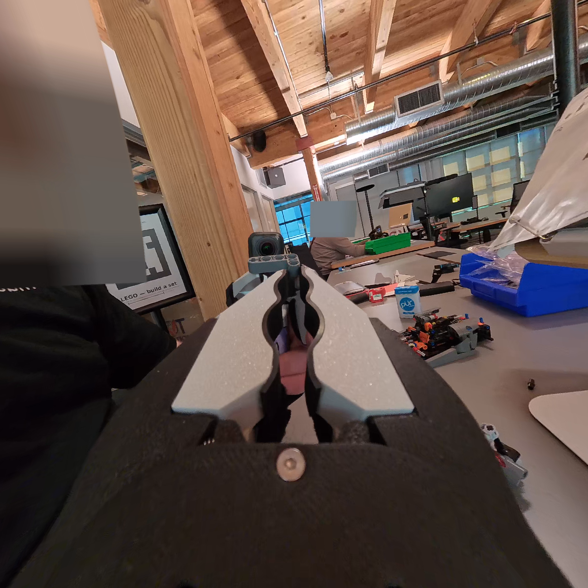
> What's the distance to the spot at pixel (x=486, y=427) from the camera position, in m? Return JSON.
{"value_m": 0.200}
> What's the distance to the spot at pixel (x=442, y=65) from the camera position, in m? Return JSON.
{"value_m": 4.010}
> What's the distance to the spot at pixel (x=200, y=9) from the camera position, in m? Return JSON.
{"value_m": 2.414}
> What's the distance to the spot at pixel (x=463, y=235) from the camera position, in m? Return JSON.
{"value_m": 4.768}
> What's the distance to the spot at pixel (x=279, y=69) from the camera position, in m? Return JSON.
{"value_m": 2.925}
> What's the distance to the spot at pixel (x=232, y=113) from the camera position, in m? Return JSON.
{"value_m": 4.183}
